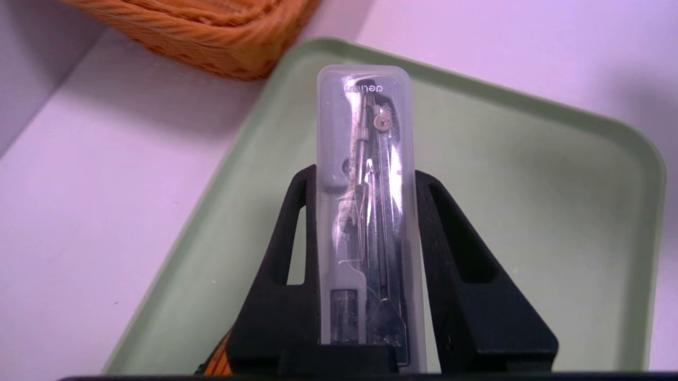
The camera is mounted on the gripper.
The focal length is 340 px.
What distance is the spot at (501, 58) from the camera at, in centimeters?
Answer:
approximately 26.4 centimeters
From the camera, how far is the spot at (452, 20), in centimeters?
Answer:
approximately 28.0 centimeters
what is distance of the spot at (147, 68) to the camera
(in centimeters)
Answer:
approximately 27.3 centimeters
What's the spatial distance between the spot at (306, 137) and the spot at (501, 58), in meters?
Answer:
approximately 0.164 meters
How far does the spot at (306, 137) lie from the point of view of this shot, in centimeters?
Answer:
approximately 24.4 centimeters
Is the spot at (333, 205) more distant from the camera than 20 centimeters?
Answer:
no
